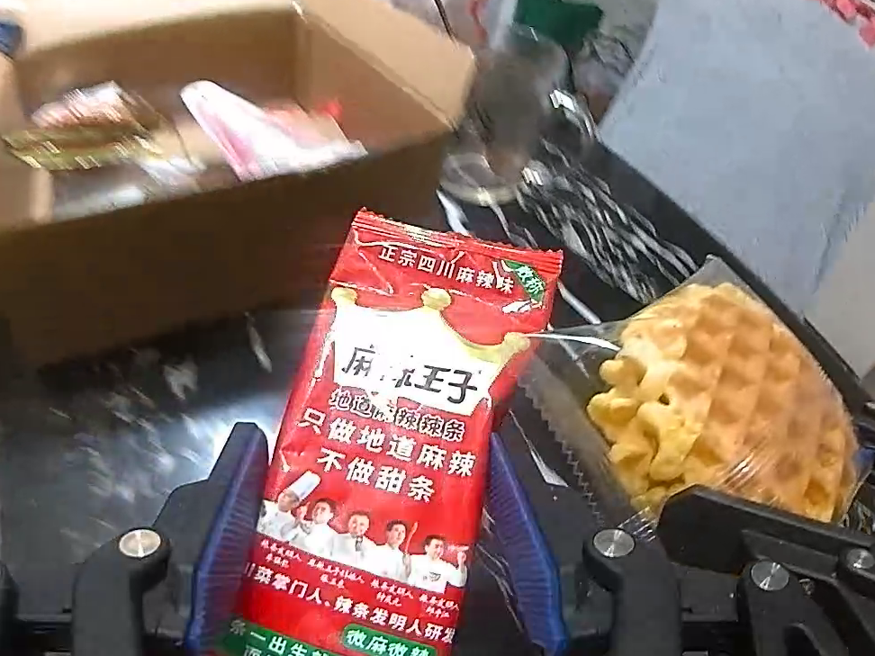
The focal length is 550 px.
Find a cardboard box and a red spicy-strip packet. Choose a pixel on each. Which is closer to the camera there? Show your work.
Cardboard box: pixel (211, 223), depth ≈ 22.9 cm
Red spicy-strip packet: pixel (392, 457), depth ≈ 11.5 cm
Depths: 11.5 < 22.9
Closer to the camera: red spicy-strip packet
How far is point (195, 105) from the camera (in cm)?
33.6
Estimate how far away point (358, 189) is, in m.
0.257
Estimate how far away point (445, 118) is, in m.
0.273
